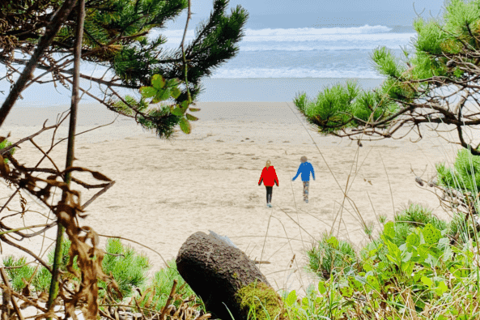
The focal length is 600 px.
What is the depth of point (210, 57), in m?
4.728
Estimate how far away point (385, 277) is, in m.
2.957
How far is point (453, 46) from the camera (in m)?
4.810
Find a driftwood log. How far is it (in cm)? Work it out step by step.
Location: (226, 280)
Edge pixels: (184, 242), (272, 318)
Size in the image = √((272 − 184)² + (318 − 242)²) = 116 px
Physical size ≈ 95.0 cm
Distance = focal length × physical size / size in the image = 600 × 95.0 / 116 = 491.4 cm
